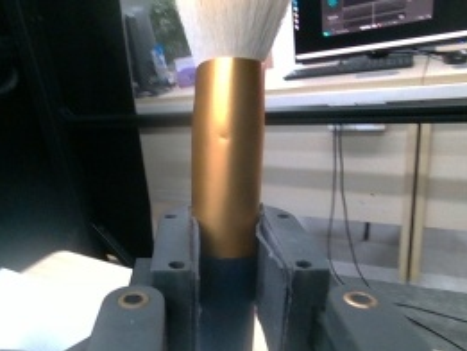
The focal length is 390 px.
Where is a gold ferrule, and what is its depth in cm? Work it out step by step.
Position in the image: (228, 117)
Endpoints: (228, 58), (228, 256)
Apparent span = 256 − 58 = 198 px
Actual span ≈ 4.6 cm
Distance = focal length × actual span ÷ apparent span = 390 × 4.6 ÷ 198 = 9.1 cm
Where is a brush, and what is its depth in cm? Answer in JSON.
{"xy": [229, 25], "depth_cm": 8.6}
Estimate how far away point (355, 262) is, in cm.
158.1
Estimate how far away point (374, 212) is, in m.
1.35
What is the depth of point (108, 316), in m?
0.07
